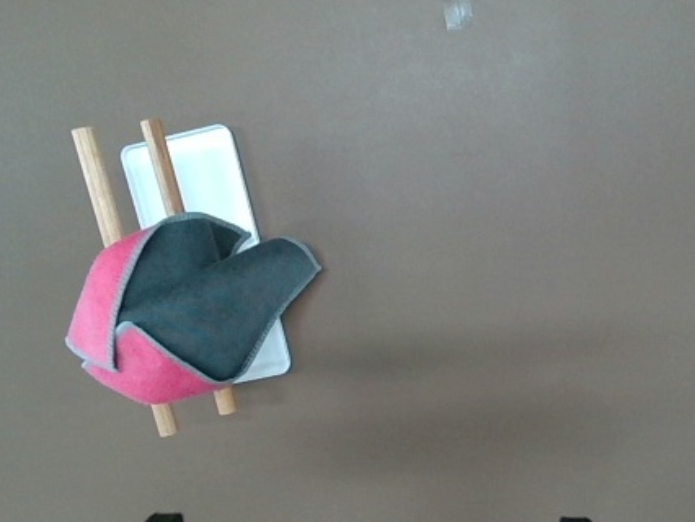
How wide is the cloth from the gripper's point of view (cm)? 13.5 centimetres
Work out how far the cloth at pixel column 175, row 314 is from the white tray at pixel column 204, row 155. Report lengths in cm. 18.2 centimetres
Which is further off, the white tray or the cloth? the white tray
